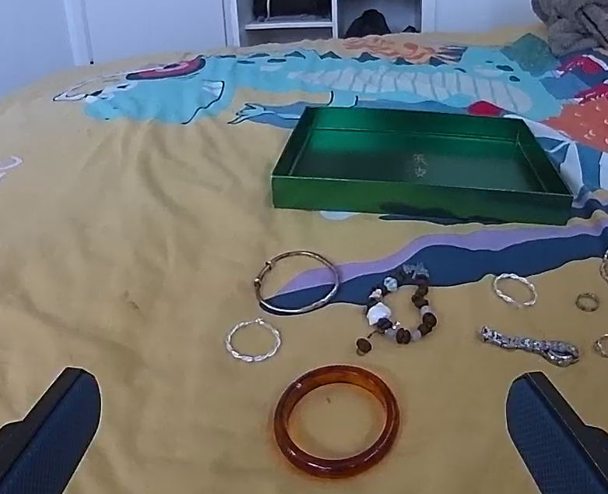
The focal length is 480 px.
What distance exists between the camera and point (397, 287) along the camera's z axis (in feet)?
1.216

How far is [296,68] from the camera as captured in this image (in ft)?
3.096

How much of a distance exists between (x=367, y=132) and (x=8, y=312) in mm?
491

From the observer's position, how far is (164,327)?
35.0cm

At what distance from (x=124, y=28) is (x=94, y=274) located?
238.1 cm

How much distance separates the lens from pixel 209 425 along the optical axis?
0.278 m

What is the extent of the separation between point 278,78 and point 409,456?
2.573 feet

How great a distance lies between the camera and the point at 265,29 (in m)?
1.841

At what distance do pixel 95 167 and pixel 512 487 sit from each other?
58.6cm

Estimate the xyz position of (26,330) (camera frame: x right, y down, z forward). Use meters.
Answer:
(-0.220, 0.068, 0.331)

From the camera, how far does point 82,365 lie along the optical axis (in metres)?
0.307

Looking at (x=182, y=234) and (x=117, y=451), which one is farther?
(x=182, y=234)

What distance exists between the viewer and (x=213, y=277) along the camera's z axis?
39.9 centimetres

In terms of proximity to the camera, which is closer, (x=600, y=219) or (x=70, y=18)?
(x=600, y=219)

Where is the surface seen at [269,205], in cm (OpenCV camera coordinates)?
(-3.5, -4.2, 48.3)

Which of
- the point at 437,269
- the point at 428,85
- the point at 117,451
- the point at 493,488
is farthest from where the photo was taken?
the point at 428,85

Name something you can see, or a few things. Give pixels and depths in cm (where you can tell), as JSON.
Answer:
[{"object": "beaded bracelet", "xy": [400, 308]}, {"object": "amber bangle", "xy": [336, 431]}, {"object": "grey cloth", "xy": [595, 19], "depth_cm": 80.2}, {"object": "thin silver bangle", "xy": [296, 283]}, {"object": "empty green tray", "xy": [421, 199], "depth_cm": 44.8}, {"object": "sparkly chain", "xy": [530, 347]}]

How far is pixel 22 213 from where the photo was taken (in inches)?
19.42
